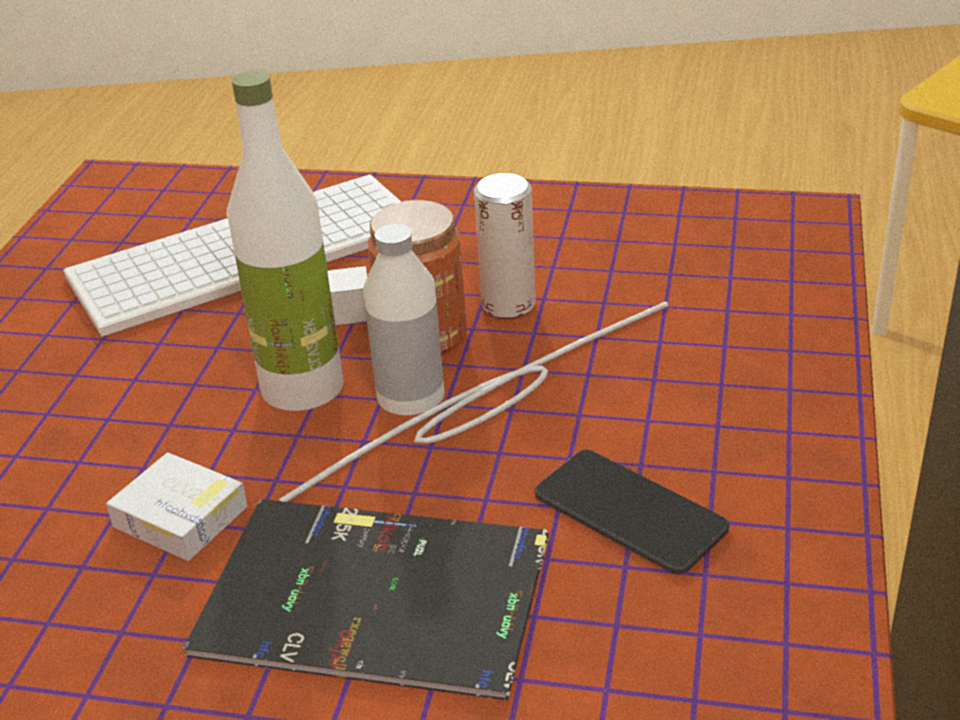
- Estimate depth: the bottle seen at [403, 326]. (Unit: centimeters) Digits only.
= 110.4
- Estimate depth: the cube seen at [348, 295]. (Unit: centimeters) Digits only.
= 126.4
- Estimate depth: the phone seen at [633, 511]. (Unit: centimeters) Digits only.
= 103.0
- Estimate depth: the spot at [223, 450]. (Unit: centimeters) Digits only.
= 113.3
